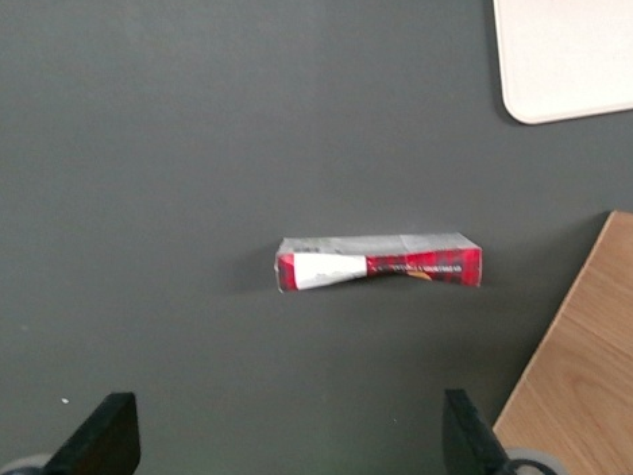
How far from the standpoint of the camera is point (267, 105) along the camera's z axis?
608mm

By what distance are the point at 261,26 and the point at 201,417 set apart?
19.46 inches

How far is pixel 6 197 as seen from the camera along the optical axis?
0.639m

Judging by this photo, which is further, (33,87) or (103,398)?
(103,398)

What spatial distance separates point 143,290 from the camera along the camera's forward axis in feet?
2.160

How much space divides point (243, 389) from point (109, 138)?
0.353 metres

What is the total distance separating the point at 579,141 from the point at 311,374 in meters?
0.433

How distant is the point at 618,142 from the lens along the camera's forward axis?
60.3 cm

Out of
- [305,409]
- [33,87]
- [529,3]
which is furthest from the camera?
[305,409]

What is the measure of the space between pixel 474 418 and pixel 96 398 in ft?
2.201

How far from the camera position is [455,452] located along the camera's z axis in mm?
137

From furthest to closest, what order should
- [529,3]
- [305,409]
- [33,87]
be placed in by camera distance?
[305,409], [33,87], [529,3]

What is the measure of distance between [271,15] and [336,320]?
1.214ft

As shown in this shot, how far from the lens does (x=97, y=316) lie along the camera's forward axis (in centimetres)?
66.7

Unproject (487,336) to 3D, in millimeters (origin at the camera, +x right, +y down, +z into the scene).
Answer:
(216, 125, 656)

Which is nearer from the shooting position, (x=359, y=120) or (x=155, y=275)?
(x=359, y=120)

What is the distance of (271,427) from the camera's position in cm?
69.1

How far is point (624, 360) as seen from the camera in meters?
0.495

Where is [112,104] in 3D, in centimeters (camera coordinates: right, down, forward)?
(-23.9, -15.6, 61.3)

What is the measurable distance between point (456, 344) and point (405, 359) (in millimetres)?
67

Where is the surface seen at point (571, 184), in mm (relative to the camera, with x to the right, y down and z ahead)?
(304, -64, 614)

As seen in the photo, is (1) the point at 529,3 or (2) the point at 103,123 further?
(2) the point at 103,123

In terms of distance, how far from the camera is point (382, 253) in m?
0.549
